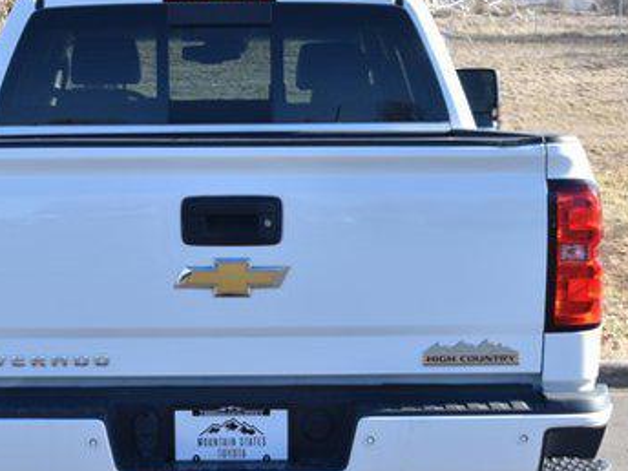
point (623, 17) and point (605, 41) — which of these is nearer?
point (605, 41)

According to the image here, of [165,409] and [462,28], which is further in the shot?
[462,28]

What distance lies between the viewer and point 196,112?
650 centimetres

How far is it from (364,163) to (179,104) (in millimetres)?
1798

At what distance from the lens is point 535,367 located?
490cm

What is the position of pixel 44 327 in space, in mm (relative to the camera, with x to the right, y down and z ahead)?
(-751, 257, 4786)

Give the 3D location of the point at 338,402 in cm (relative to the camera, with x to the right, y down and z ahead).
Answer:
(7, 47, 486)

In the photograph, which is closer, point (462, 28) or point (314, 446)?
point (314, 446)

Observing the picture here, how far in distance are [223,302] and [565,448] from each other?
1054 millimetres

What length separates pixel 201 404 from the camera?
483cm

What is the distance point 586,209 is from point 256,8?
6.79 ft

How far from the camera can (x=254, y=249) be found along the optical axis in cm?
479

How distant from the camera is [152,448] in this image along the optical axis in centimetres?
486

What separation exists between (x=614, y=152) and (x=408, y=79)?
20553 millimetres

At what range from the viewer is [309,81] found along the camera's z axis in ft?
21.6

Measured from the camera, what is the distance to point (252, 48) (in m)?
6.67

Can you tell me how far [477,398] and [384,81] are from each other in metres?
2.05

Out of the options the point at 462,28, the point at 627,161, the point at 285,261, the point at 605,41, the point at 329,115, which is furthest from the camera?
the point at 605,41

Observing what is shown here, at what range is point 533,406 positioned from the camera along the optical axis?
4.86 meters

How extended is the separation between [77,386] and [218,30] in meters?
2.22

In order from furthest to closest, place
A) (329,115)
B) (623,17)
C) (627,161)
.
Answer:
(623,17) > (627,161) > (329,115)

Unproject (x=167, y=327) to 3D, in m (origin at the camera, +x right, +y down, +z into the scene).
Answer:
(-0.41, 0.26, 4.79)

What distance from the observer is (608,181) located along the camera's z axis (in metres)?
23.9
